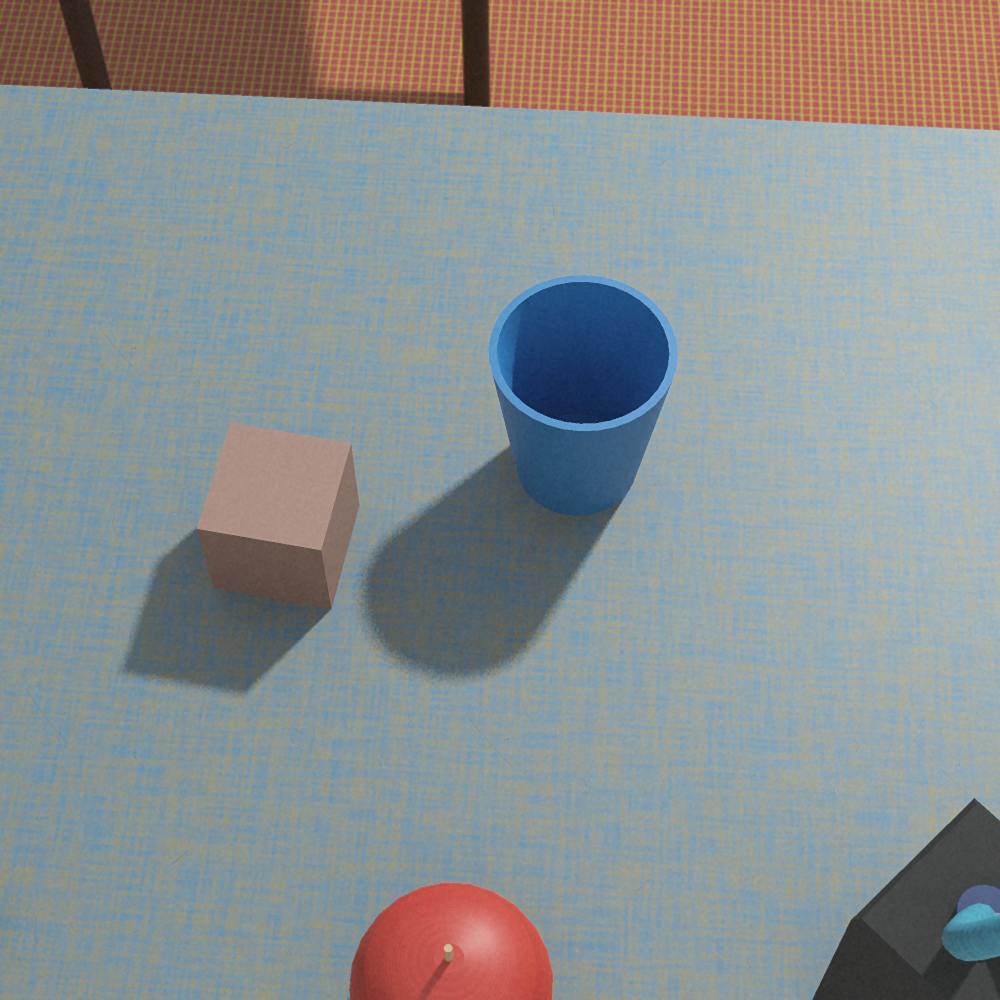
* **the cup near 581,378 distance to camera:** 0.741 m.
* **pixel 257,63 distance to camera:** 2.043 m.
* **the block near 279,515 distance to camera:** 0.686 m.
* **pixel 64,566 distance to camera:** 0.728 m.
